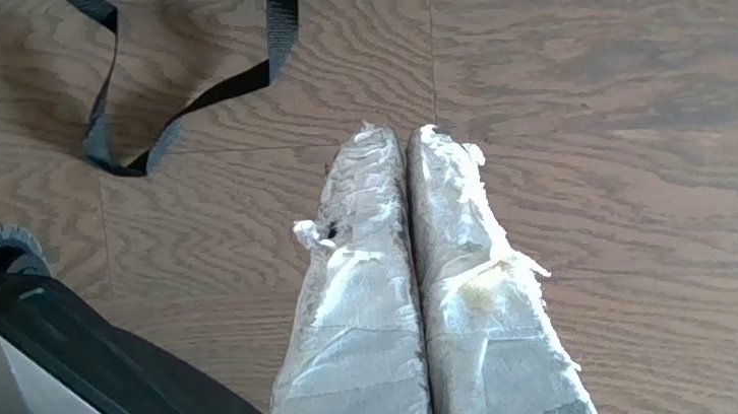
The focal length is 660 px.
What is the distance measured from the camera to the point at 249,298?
58.5 cm

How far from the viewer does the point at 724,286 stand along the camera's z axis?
57.8 cm

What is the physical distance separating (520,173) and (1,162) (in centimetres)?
45.7

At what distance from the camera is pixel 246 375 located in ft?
1.966

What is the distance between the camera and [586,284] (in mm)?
578

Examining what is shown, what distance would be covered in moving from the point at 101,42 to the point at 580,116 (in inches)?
16.26

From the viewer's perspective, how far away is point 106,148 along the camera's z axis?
56.3 centimetres

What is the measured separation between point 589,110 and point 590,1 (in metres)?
0.089

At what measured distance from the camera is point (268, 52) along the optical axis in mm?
516

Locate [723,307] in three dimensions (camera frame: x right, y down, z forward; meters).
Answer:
(0.308, 0.088, 0.581)

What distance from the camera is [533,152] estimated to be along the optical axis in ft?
1.837

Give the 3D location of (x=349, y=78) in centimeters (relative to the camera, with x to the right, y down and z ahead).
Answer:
(-1.7, -10.9, 55.3)

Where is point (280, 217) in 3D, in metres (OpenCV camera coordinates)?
(-0.078, 0.010, 0.573)

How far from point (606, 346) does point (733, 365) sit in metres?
0.115

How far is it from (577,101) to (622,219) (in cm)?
10.9

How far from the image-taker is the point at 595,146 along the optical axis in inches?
21.99

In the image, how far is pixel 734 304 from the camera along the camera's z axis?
58.1 cm

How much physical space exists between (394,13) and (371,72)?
5.2 centimetres
